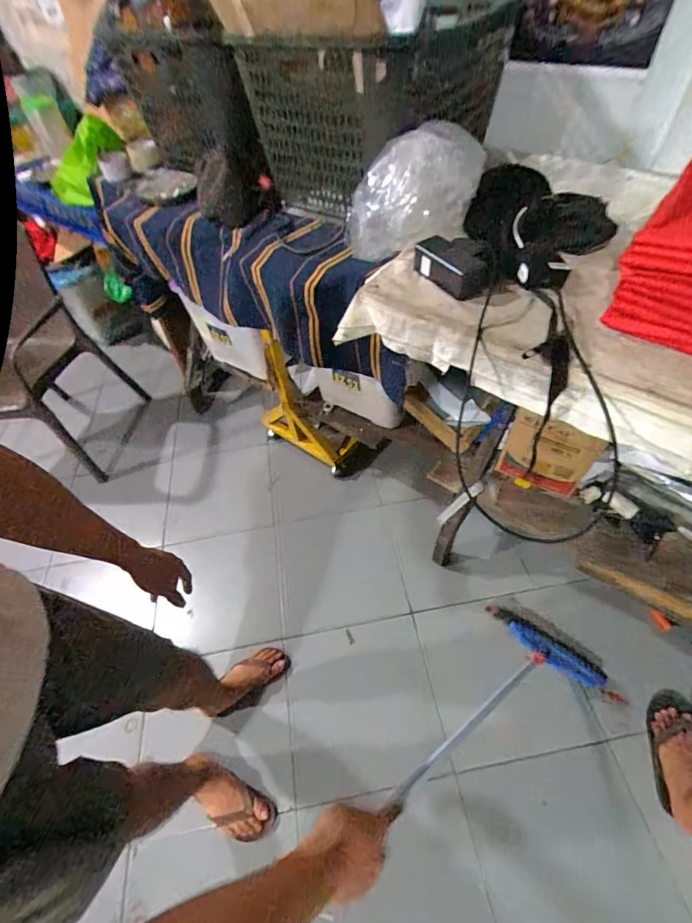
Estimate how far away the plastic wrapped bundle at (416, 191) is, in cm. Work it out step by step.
Endpoints: (354, 255), (479, 142)
Physical size: about 30.1 cm
Size in pixels = sqrt((479 - 354)^2 + (255 - 142)^2) = 169 px
Focal length: about 410 px
Depth = focal length * physical size / size in pixels = 410 * 30.1 / 169 = 73.0 cm
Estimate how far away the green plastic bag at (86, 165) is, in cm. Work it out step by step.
Endpoints: (107, 122), (63, 203)
Physical size: about 30.6 cm
Size in pixels = sqrt((107 - 63)^2 + (203 - 122)^2) = 92 px
Depth = focal length * physical size / size in pixels = 410 * 30.6 / 92 = 136.4 cm
